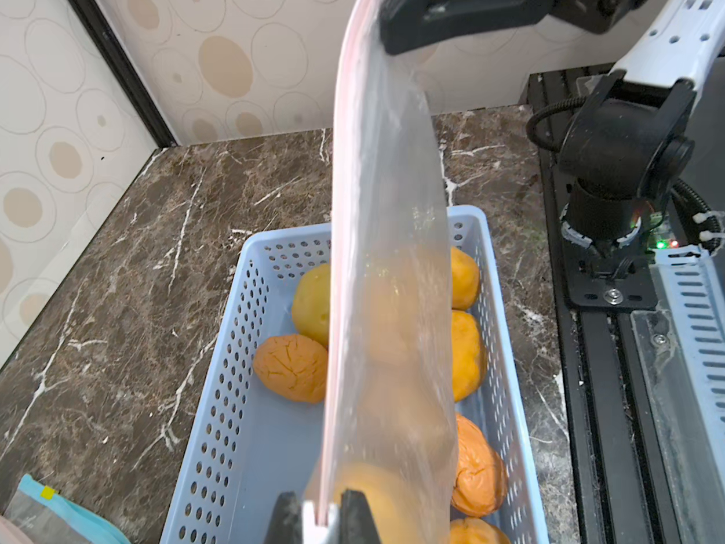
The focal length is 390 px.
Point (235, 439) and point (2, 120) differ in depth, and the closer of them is point (235, 439).
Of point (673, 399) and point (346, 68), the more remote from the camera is point (673, 399).
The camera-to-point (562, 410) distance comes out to 35.2 cm.
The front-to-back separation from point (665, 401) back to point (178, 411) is 7.0 cm.
